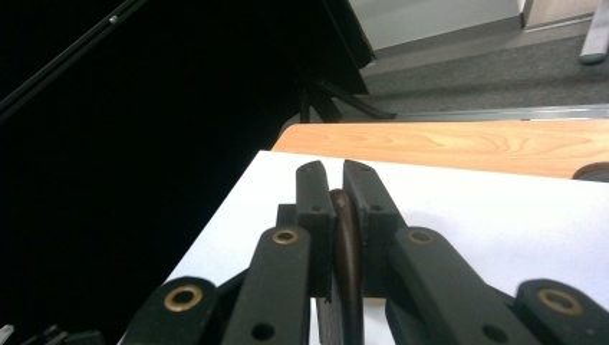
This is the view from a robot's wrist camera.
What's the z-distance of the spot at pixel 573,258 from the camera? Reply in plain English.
By my estimate, the spot at pixel 573,258 is 10.4 in from the camera.

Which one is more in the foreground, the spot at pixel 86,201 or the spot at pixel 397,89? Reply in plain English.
Of the spot at pixel 397,89 and the spot at pixel 86,201, the one nearer the lens is the spot at pixel 86,201.

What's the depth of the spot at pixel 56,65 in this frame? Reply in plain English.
Along the camera's viewing axis, the spot at pixel 56,65 is 37.1 in out.

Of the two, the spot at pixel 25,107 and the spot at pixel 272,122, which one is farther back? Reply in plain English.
Of the two, the spot at pixel 25,107 and the spot at pixel 272,122, the farther is the spot at pixel 272,122.

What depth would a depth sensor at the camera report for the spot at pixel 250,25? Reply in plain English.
The spot at pixel 250,25 has a depth from the camera of 55.0 in.

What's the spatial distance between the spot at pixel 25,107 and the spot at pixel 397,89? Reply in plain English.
The distance separating the spot at pixel 25,107 and the spot at pixel 397,89 is roughly 61.3 in.

